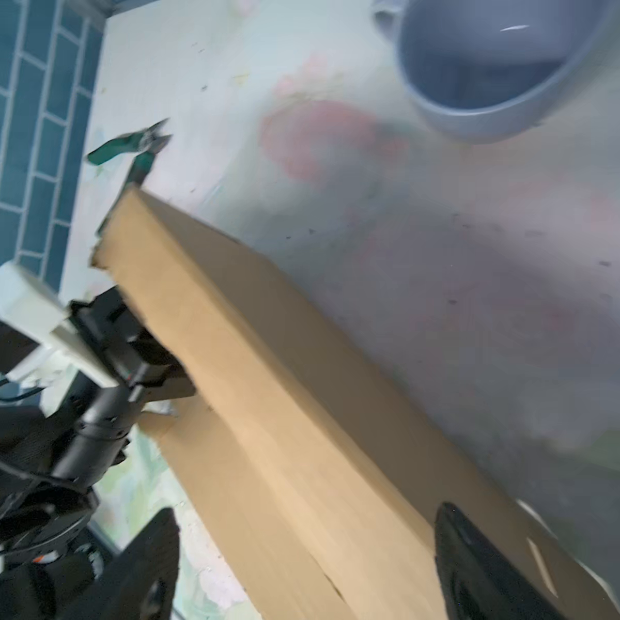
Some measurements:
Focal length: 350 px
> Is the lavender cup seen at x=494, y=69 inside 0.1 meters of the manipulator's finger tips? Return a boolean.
false
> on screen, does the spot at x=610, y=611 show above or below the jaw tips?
below
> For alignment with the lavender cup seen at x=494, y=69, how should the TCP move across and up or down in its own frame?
right 0.148 meters / up 0.130 meters
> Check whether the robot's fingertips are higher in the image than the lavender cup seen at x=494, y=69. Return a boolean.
false
